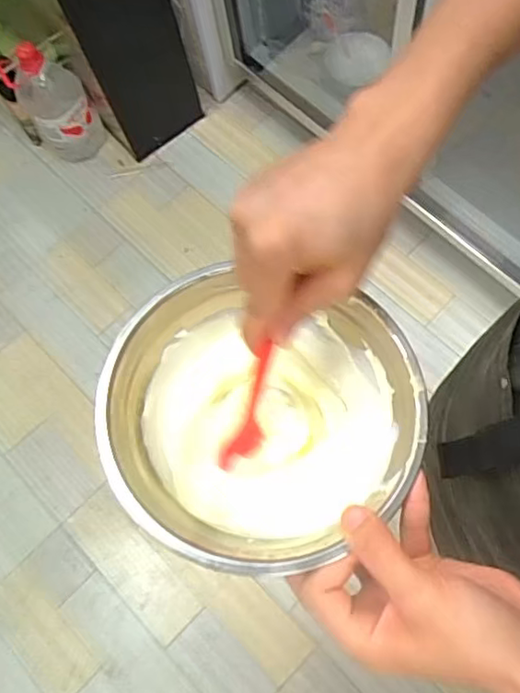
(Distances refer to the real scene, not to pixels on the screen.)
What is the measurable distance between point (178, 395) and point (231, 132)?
1424 millimetres

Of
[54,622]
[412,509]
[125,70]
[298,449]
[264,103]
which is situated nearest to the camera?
[412,509]

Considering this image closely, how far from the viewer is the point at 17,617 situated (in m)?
1.334

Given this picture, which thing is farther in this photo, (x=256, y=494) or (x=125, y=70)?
(x=125, y=70)

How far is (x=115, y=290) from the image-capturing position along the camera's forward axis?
1.543 meters

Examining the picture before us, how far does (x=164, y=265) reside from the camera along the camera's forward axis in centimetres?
155.4

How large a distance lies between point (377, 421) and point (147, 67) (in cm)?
136.8

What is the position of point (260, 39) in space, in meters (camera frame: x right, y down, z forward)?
(0.003, -0.804, 1.540)

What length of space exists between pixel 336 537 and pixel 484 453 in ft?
0.605

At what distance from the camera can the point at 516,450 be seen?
1.392ft

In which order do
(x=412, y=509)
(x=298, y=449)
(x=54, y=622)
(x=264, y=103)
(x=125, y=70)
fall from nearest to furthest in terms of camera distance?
(x=412, y=509), (x=298, y=449), (x=54, y=622), (x=125, y=70), (x=264, y=103)

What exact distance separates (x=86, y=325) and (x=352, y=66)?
0.933 meters

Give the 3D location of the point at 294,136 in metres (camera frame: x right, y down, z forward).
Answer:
(0.094, -0.576, 1.620)

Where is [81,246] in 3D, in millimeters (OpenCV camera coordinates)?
(-470, -267, 1599)

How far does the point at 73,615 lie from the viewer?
1315 mm

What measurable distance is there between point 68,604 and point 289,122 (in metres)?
1.297

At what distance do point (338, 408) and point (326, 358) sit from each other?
0.120 feet

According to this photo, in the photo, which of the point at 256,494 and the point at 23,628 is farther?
the point at 23,628

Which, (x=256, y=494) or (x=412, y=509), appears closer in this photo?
(x=412, y=509)

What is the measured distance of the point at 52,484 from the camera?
141.9cm

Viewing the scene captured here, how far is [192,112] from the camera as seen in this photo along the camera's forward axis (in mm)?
1673

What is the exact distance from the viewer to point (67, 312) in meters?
1.550

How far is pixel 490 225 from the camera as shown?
1315mm
